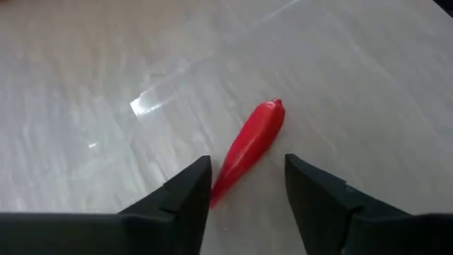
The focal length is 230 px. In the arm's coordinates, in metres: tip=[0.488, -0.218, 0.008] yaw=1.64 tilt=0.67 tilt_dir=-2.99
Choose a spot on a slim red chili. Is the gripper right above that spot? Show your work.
Slim red chili: at (250, 144)
Spot straight below the gripper: (249, 170)
Gap right in the picture ≈ 0.001 m
Gap up in the picture ≈ 0.008 m
Picture right, in the arm's axes = (cos(yaw), sin(yaw)) = (cos(1.64), sin(1.64)) = (-0.069, 0.998)
Picture up, in the arm's axes = (-sin(yaw), cos(yaw)) = (-0.998, -0.069)
Move = gap right * picture right + gap up * picture up = 0.001 * (-0.069, 0.998) + 0.008 * (-0.998, -0.069) = (-0.008, 0.000) m
New position = tip + move = (0.488, -0.218) + (-0.008, 0.000) = (0.480, -0.218) m
Distance to move = sqrt((-0.008)^2 + 0.000^2) = 0.008 m
Lined up (within 0.02 m)? 0.008 < 0.02, so yes
